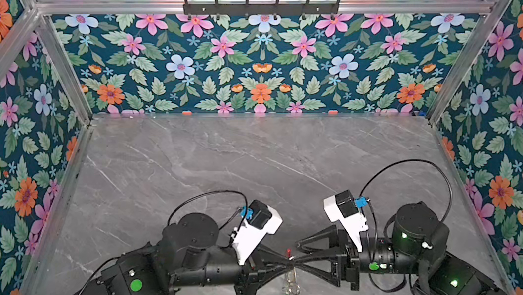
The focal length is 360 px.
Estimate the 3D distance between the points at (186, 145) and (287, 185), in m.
0.341
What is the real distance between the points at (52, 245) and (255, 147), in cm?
63.0
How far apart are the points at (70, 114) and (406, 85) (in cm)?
109.7
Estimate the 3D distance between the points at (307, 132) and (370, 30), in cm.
35.9
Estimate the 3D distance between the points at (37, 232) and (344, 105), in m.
1.019
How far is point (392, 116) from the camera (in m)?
1.255
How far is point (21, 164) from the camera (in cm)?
93.8
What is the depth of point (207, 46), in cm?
106.9
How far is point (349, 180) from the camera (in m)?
1.084
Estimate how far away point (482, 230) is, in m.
1.021
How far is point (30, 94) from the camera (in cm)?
97.1
